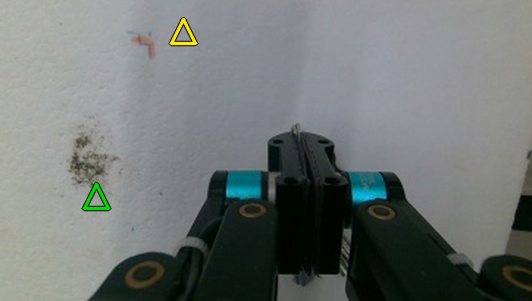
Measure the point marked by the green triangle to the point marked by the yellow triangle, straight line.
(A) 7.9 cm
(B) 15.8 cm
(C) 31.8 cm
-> (A) 7.9 cm
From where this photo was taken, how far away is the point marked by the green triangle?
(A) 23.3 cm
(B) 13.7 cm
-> (B) 13.7 cm
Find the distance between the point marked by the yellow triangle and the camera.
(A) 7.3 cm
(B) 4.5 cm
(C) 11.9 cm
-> (C) 11.9 cm
